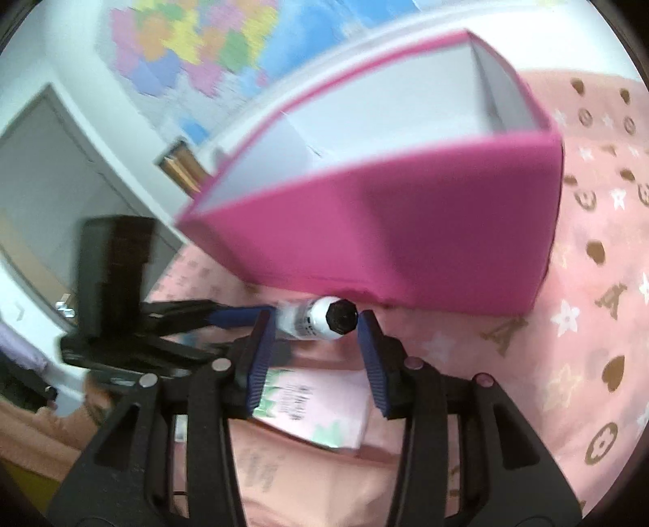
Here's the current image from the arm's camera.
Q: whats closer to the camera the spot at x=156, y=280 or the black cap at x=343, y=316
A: the black cap at x=343, y=316
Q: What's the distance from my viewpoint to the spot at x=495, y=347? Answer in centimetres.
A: 9.6 cm
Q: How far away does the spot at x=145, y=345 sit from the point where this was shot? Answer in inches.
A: 4.7 in
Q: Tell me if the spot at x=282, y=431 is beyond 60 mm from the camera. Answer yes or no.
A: yes
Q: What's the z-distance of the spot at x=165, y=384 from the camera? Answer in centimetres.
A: 6.6 cm
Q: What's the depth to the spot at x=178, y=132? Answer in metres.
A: 0.568 m
